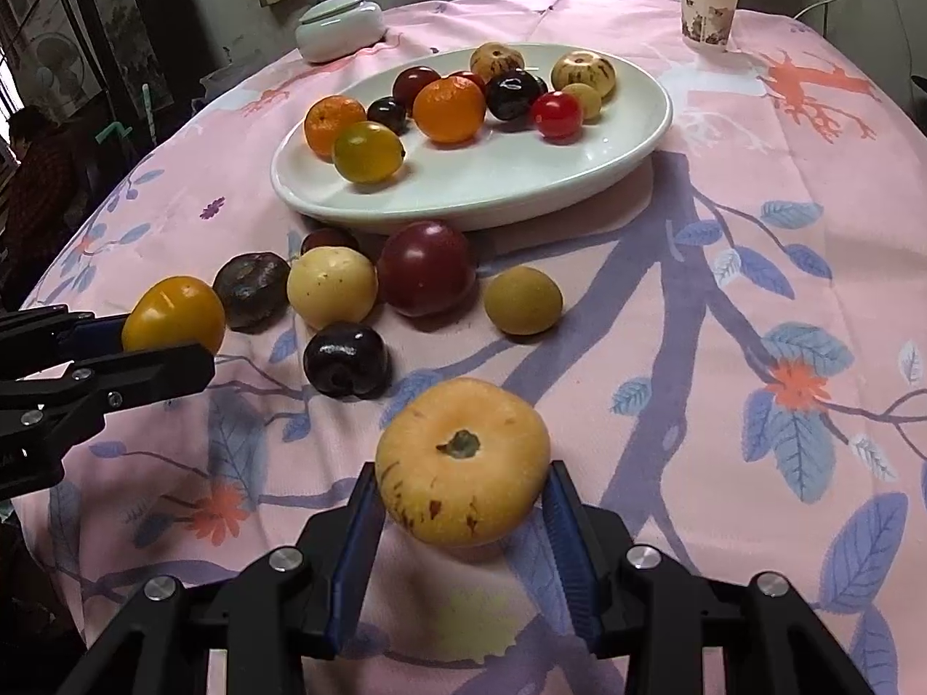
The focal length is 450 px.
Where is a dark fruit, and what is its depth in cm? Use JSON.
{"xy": [345, 360], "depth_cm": 15.7}
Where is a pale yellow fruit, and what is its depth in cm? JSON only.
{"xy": [333, 280], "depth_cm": 16.6}
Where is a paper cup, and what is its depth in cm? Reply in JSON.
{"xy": [700, 22], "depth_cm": 32.1}
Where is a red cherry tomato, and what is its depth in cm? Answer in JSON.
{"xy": [555, 113], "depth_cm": 22.9}
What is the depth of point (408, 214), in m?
0.178
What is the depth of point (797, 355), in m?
0.140
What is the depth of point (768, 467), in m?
0.119
